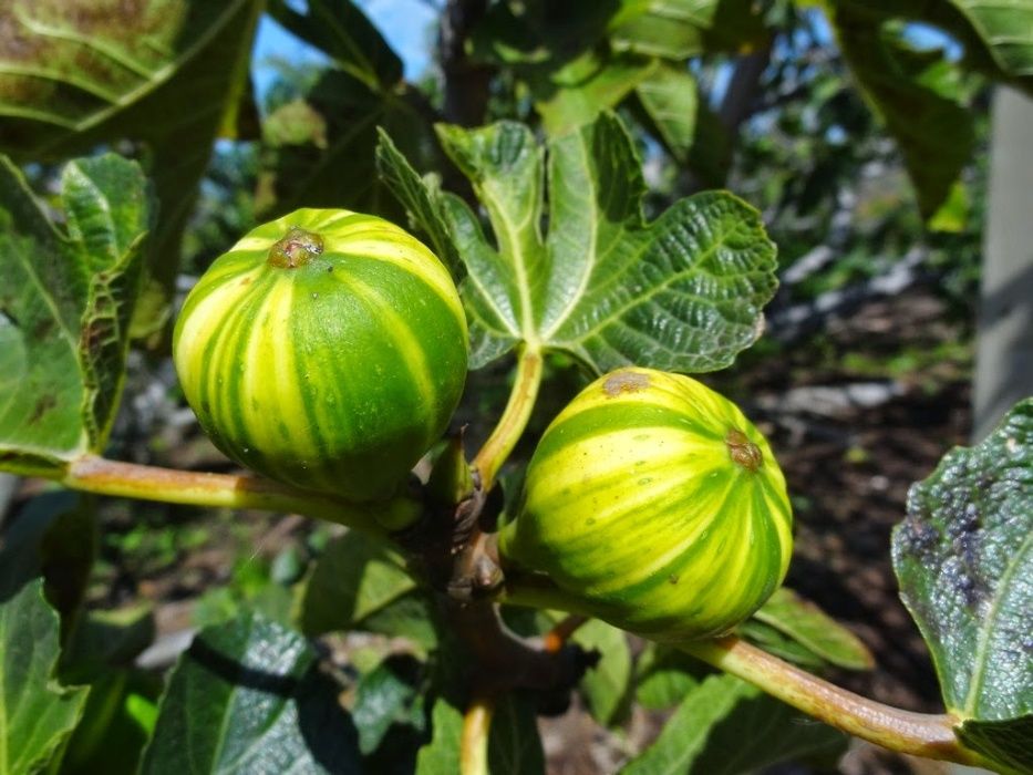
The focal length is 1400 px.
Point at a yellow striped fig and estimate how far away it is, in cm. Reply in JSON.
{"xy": [323, 351], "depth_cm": 17.5}
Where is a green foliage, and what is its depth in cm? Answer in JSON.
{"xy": [592, 252], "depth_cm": 25.4}
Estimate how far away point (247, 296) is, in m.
0.18
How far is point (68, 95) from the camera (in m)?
0.29
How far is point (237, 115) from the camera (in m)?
0.33
